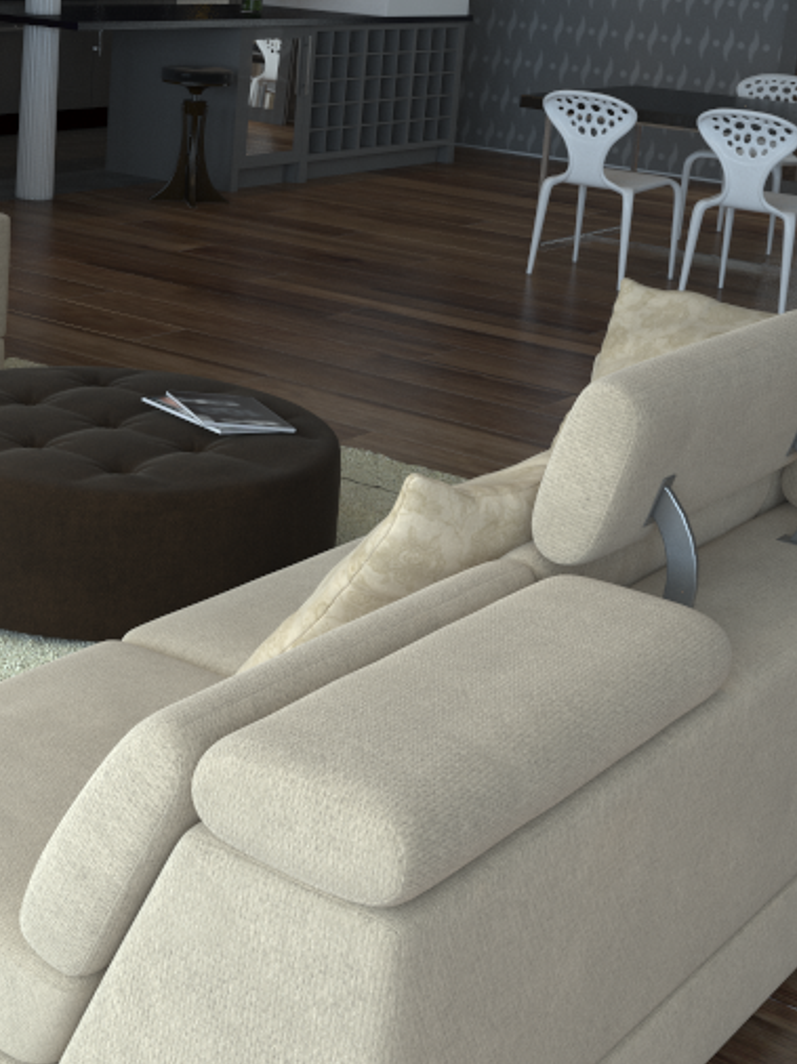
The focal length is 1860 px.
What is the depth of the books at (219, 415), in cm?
427.0
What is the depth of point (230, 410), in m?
4.26
